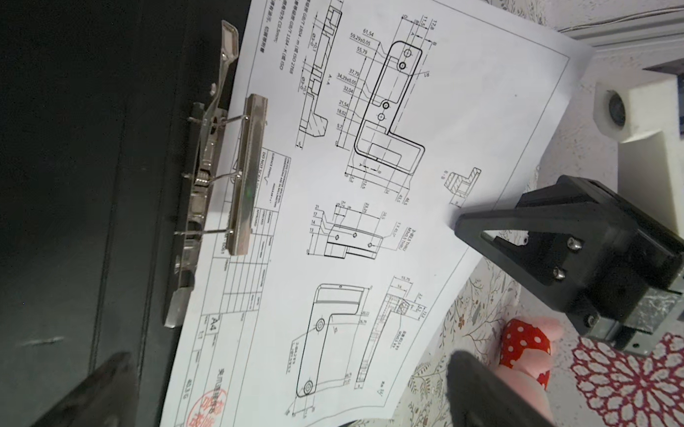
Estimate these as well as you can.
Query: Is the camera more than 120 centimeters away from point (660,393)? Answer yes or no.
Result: no
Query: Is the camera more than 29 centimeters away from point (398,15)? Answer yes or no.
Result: no
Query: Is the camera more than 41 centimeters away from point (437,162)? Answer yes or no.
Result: no
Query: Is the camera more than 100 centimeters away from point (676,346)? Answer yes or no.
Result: no
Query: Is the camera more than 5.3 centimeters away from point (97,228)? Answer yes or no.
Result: yes
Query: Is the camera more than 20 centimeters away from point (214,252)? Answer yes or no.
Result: no
